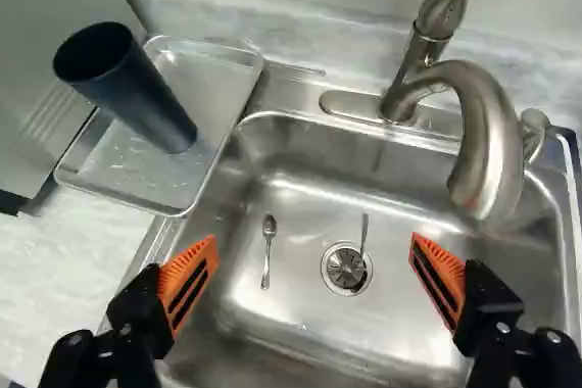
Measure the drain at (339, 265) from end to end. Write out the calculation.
Physical span ≈ 10.9 cm
Endpoints: (323, 253), (366, 284)
Span in pixels = √((366 − 323)² + (284 − 253)²) = 53 px
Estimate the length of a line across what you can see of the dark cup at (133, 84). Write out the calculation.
Physical span ≈ 7.4 cm
Endpoints: (112, 114), (150, 62)
Span in pixels = √((150 − 112)² + (114 − 62)²) = 64 px
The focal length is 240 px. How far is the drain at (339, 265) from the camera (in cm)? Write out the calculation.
Distance from the camera = focal length × physical span / span in pixels = 240 × 10.9 / 53 = 49.4 cm
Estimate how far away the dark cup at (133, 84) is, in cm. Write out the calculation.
Distance from the camera = focal length × physical span / span in pixels = 240 × 7.4 / 64 = 27.8 cm
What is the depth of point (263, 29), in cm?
42.7
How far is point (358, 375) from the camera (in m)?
0.441
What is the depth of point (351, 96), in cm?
43.0
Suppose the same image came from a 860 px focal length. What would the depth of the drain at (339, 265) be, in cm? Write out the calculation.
Distance from the camera = focal length × physical span / span in pixels = 860 × 10.9 / 53 = 176.9 cm
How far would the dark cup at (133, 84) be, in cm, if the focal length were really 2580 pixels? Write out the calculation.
Distance from the camera = focal length × physical span / span in pixels = 2580 × 7.4 / 64 = 298.3 cm
